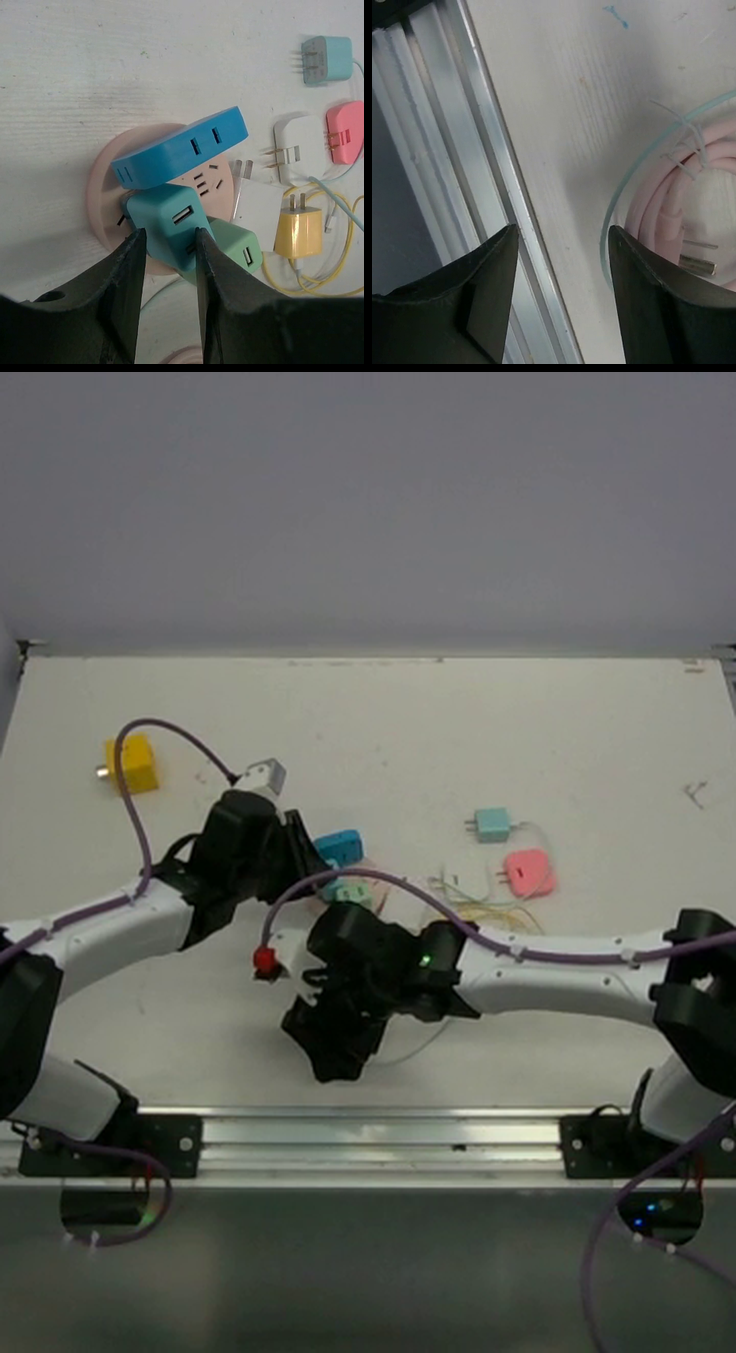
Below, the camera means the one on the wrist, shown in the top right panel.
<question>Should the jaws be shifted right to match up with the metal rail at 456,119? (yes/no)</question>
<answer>no</answer>
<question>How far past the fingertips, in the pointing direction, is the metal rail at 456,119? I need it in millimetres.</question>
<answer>about 87 mm</answer>
